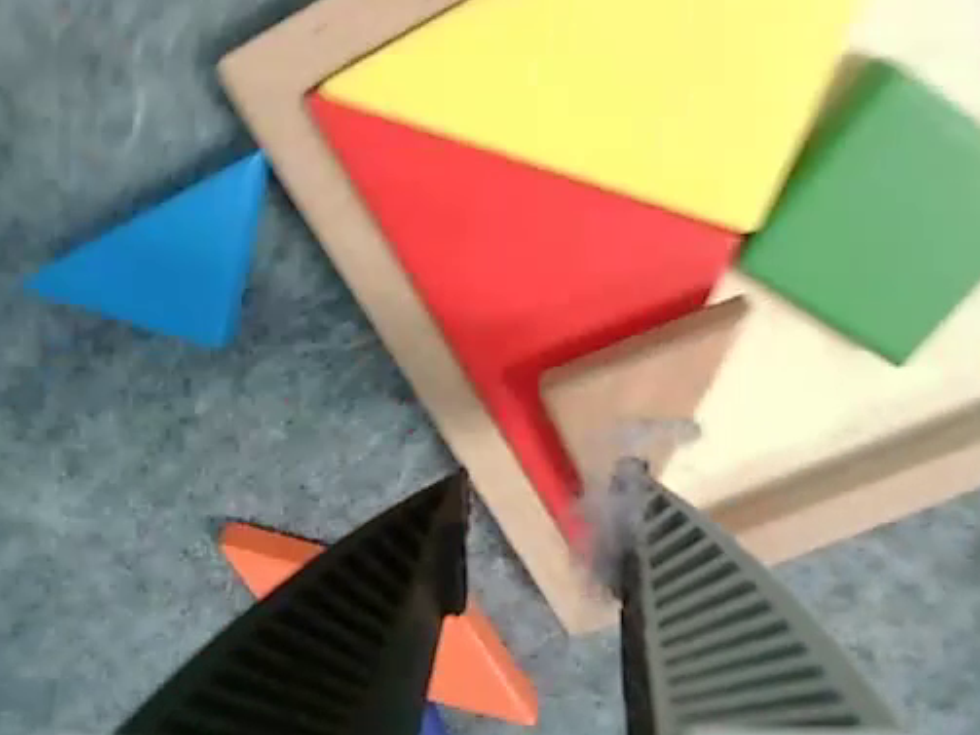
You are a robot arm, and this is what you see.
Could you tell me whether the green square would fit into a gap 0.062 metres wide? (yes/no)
Yes.
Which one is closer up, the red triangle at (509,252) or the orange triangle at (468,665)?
red triangle
